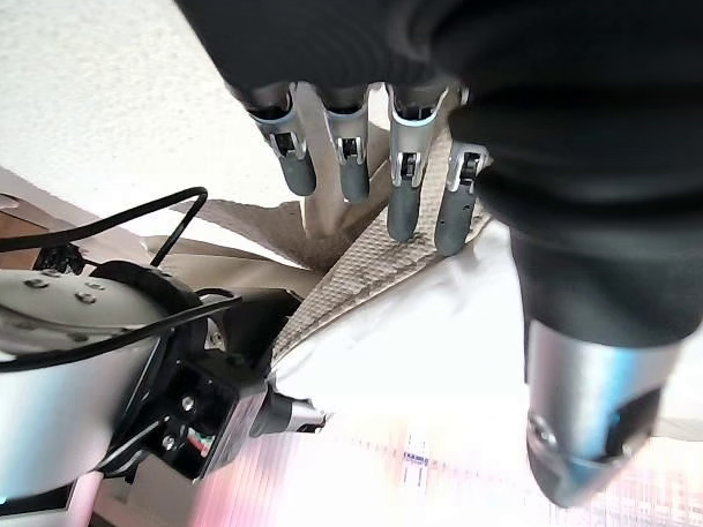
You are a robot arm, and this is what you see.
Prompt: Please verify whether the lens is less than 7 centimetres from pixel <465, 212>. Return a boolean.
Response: false

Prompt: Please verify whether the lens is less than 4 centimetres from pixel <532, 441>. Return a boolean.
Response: false

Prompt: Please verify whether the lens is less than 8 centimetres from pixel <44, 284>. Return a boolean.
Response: false

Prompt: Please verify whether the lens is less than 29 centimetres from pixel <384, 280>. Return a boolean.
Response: true

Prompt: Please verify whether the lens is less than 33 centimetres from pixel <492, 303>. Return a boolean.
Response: true

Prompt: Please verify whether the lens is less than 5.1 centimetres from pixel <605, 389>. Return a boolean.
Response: false

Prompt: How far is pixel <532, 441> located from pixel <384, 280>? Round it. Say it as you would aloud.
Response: ten centimetres

